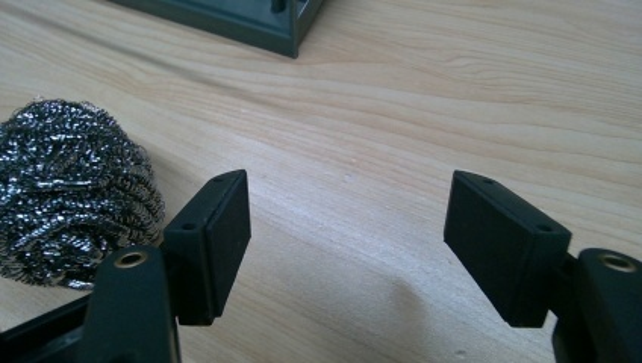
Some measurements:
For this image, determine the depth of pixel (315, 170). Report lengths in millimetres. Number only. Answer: 150
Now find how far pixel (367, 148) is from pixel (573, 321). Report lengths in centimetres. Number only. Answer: 10.8
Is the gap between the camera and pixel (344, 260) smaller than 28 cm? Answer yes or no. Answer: yes
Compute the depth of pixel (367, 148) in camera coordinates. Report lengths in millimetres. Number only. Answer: 158
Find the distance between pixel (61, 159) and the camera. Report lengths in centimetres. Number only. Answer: 9.7
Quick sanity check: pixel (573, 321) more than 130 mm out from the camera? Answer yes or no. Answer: no
